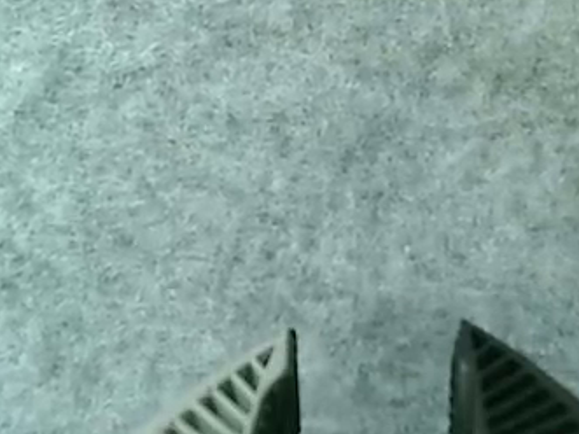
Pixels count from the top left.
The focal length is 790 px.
Do you think point column 359, row 392 or point column 478, row 364 is closer to the camera? -> point column 478, row 364
Please tell me the depth of point column 550, row 126 as seen from the camera. I need it in mm. -> 161 millimetres
How much distance separates the camera from point column 182, row 179? I need it in mm. -> 172 millimetres
What's the camera's distance to point column 529, row 165? I need it in mm. -> 160 millimetres
Tell me how far into the scene point column 25, row 382 sits, measured from the camera. I need it in mm. -> 166 millimetres
I want to know how far point column 275, row 314 is from the camera. I need it in mm. -> 161 millimetres
